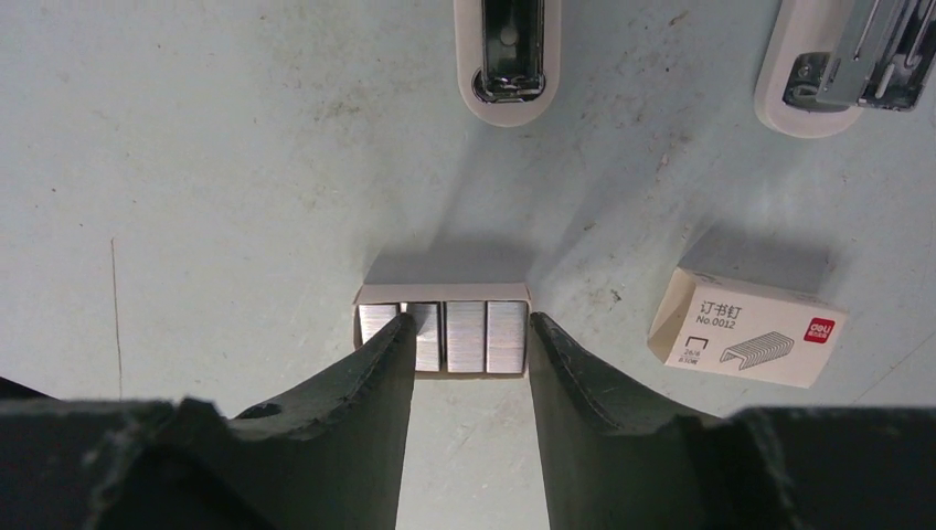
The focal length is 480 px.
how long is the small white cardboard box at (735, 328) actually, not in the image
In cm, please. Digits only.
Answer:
5.7
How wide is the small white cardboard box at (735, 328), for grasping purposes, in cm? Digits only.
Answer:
3.0
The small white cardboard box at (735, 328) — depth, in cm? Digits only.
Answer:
15.0
